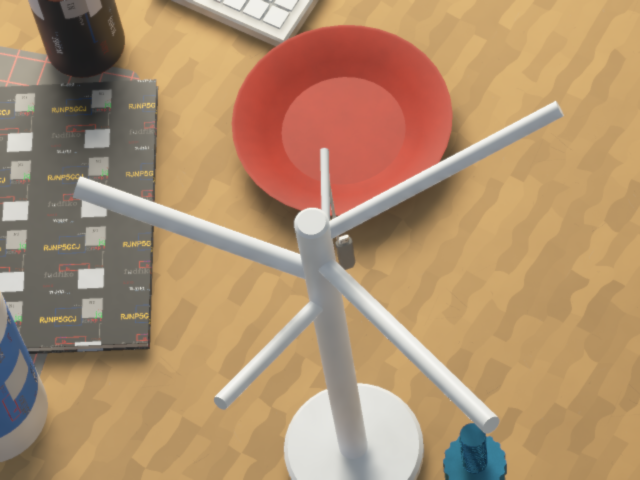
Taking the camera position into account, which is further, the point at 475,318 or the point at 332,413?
the point at 475,318

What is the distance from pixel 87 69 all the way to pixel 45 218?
0.137m

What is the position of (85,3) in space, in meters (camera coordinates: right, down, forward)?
(-0.183, -0.185, 1.866)

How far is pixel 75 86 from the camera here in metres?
1.941

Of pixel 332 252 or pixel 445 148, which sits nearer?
pixel 332 252

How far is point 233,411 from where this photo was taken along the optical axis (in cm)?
180.7

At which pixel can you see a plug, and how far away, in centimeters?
[345, 252], 172.2 centimeters

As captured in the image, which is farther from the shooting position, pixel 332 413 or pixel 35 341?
pixel 35 341

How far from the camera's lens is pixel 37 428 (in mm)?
1804

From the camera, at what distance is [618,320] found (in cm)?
181.5

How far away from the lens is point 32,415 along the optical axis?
1784mm

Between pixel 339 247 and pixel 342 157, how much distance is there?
0.648 feet

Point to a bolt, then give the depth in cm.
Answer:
(474, 457), 141.3 cm

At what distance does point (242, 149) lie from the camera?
6.196ft

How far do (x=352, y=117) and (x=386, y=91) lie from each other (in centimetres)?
3.6

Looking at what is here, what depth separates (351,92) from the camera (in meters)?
1.925

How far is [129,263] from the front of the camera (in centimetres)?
186.1

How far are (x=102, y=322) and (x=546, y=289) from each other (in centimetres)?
34.2

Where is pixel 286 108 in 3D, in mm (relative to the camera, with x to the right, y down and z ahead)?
(-27, -106, 1922)
